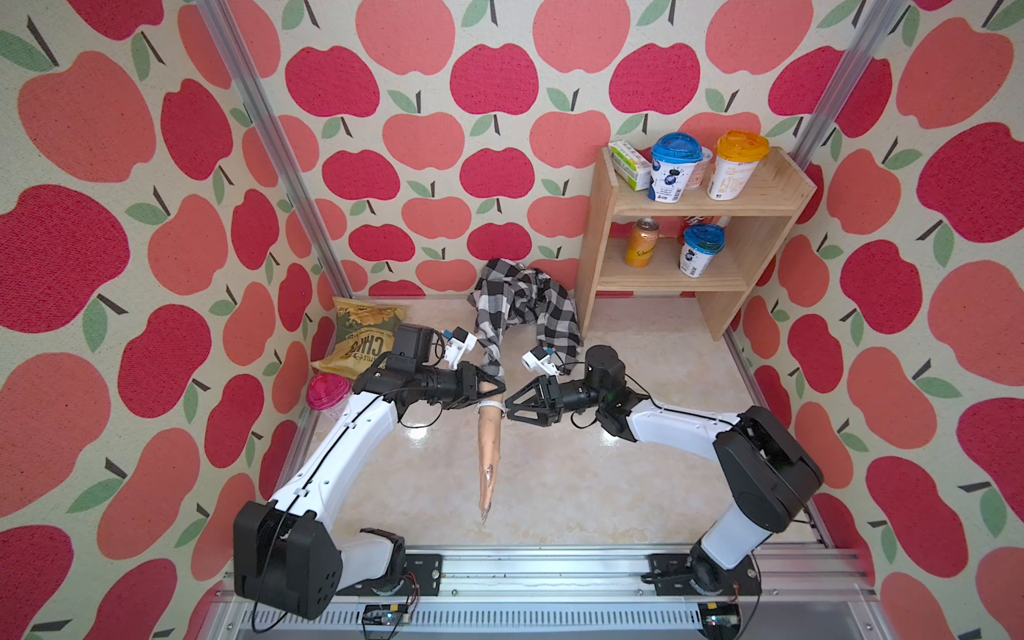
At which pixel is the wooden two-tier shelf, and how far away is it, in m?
(693, 243), 0.918 m
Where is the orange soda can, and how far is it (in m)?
(641, 245), 0.942 m
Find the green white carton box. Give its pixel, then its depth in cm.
(631, 166), 83.4 cm
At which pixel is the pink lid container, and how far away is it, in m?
(324, 390), 0.907 m
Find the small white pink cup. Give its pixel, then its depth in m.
(695, 178), 0.834 m
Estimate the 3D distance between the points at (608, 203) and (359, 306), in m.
0.73
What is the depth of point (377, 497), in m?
0.85
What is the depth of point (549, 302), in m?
1.14
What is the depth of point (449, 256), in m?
1.17
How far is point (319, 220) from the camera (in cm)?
105.4
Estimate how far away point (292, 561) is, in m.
0.40
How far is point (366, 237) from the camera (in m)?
1.10
